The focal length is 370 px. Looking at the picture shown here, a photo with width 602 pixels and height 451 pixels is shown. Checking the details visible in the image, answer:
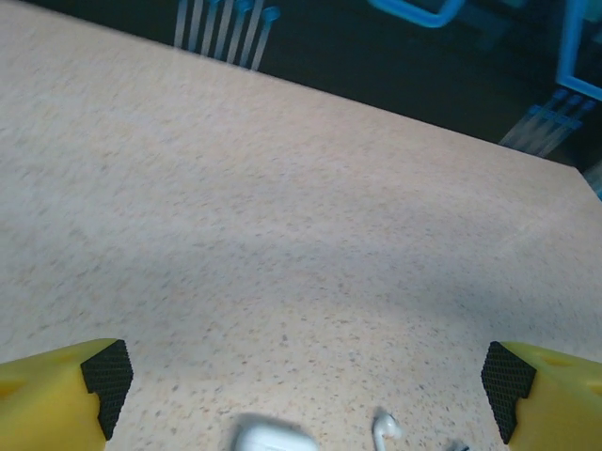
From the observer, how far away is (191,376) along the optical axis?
0.270m

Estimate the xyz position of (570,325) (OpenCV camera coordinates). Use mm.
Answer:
(347, 130, 466)

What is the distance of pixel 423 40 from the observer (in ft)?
1.768

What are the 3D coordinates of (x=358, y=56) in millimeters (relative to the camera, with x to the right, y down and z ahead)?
(87, -254, 550)

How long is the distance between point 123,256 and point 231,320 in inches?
4.16

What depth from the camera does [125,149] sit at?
37.2cm

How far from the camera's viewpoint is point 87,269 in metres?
0.288

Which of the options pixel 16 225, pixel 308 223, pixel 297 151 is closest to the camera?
pixel 16 225

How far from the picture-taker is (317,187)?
0.445 metres

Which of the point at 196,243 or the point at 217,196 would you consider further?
the point at 217,196

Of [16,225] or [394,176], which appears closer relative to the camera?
[16,225]

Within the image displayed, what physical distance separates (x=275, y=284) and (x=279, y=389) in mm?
93

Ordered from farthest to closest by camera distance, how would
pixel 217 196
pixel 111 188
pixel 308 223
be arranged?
pixel 308 223, pixel 217 196, pixel 111 188

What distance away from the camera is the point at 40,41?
1.379ft

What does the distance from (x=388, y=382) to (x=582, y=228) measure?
0.537 meters

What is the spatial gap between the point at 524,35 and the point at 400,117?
0.212m

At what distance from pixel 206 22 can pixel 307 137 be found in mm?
207

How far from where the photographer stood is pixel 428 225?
480 millimetres

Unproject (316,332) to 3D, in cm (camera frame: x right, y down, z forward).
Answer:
(1.4, 9.6, 32.9)

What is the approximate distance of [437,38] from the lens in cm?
54.0

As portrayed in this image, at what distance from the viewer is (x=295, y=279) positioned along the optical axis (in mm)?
354

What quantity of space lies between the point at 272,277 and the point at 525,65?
0.553 meters

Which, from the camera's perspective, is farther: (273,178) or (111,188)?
(273,178)
